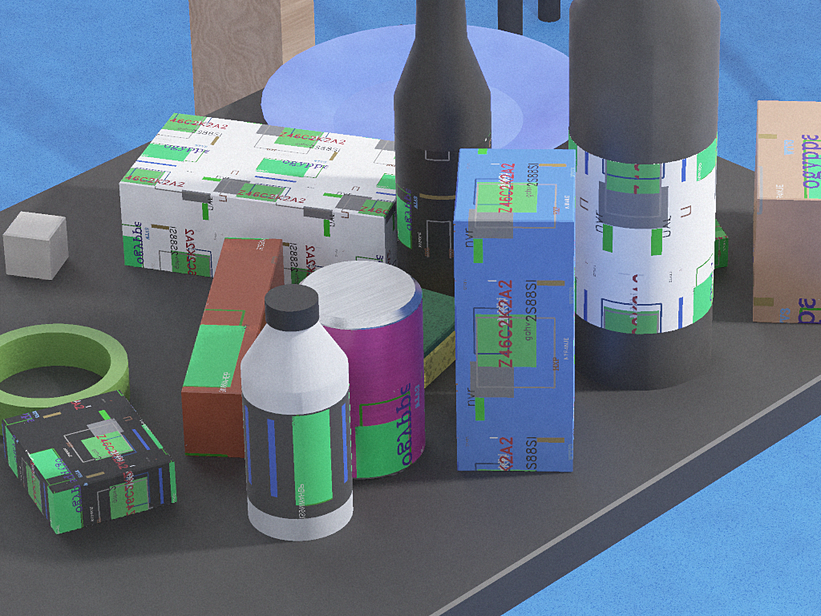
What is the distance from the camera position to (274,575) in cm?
198.3

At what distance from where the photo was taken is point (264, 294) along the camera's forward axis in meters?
2.159

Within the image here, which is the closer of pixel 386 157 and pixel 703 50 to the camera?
pixel 703 50

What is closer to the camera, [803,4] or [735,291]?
[735,291]

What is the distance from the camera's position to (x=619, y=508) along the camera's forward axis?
2042 mm

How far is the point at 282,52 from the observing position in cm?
368.7

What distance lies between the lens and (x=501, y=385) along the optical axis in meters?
2.038

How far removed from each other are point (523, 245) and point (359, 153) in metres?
0.311

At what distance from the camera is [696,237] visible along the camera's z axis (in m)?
2.101

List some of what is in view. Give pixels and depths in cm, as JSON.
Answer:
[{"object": "bottle", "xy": [297, 422], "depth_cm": 197.1}]

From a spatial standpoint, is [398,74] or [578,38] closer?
[578,38]

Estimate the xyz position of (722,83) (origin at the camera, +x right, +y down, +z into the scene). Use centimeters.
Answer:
(37.2, -26.8, 423.0)

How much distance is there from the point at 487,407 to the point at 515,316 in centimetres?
6.3

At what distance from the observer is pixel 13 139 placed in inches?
163.01

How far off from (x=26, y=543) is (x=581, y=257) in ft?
1.228

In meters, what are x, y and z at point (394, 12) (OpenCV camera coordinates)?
(-0.020, -0.367, 4.412)

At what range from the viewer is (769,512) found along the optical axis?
11.307 ft

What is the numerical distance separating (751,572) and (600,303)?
50.47 inches
